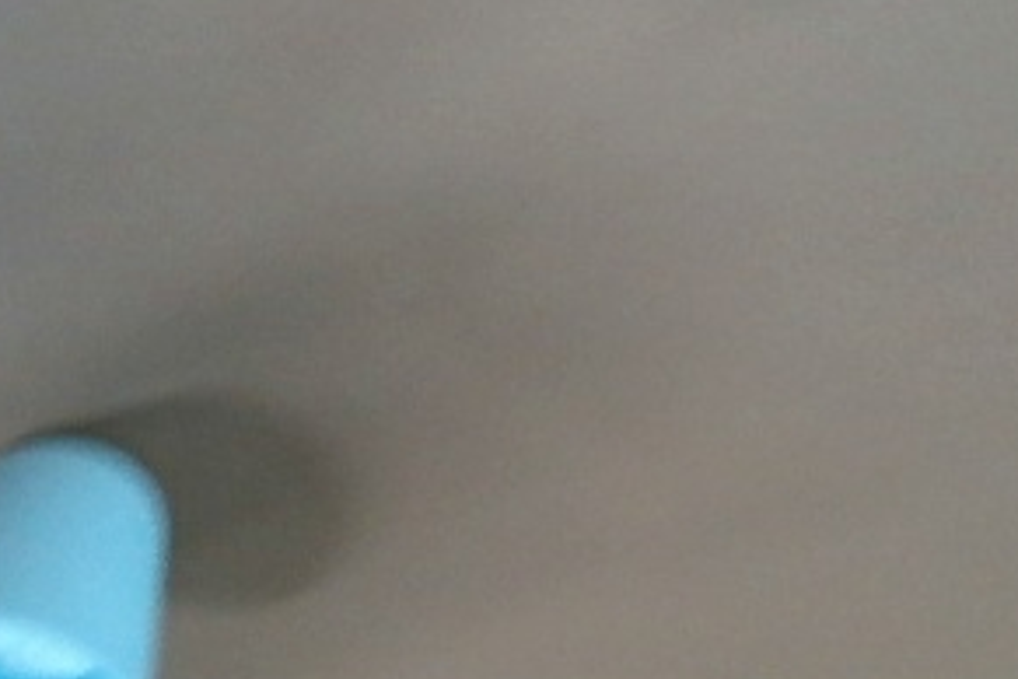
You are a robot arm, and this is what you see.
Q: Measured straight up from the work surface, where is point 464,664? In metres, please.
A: roughly 0.000 m
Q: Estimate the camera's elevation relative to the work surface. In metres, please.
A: roughly 0.314 m
